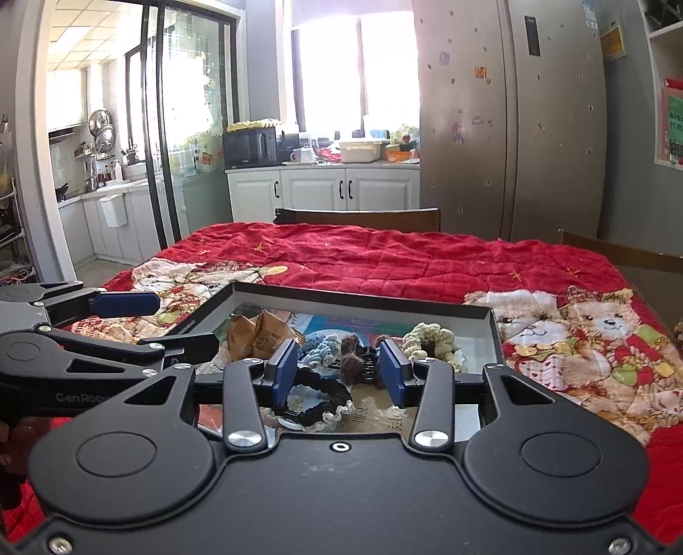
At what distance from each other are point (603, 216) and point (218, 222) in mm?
2470

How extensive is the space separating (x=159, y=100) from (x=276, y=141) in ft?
2.713

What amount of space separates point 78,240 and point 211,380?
155.67 inches

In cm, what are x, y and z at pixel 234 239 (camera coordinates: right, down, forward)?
(-22.7, -6.4, 65.7)

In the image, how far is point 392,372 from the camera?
0.350 ft

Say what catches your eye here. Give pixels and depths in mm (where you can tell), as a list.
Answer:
- red quilt [404, 261]: 516 mm
- black scrunchie [318, 399]
- shallow black box [364, 300]: 354 mm
- light blue scrunchie [318, 349]: 280 mm
- cream scrunchie [433, 337]: 277 mm

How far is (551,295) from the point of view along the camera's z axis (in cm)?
38.3

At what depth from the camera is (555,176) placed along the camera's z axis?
3.711ft

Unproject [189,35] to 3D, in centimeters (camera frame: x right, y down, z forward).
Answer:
(-109.4, -169.9, 165.2)

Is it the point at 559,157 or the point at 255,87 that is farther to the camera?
the point at 255,87

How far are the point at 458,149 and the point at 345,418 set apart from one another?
4.294 feet

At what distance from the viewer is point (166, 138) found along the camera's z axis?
165.0 centimetres

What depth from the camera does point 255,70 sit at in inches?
83.25

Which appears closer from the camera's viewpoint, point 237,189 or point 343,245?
point 343,245

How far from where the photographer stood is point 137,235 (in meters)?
2.451

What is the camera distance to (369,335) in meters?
0.335

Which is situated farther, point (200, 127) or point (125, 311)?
point (200, 127)

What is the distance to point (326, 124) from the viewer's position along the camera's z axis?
7.320 ft
